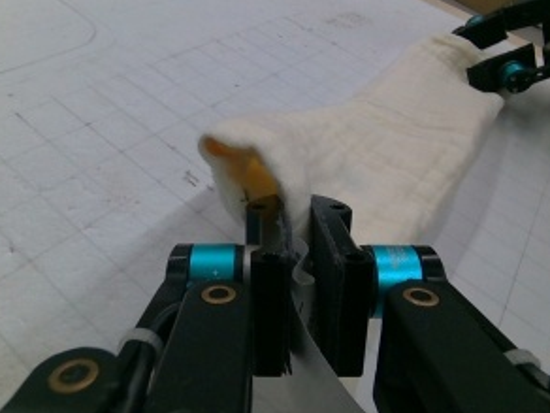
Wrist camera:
the cloth at (383, 144)–pixel (385, 383) distance:
159 mm
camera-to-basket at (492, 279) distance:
basket not found
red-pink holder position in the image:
no red-pink holder in view
distance camera to pixel (319, 232):
97 mm
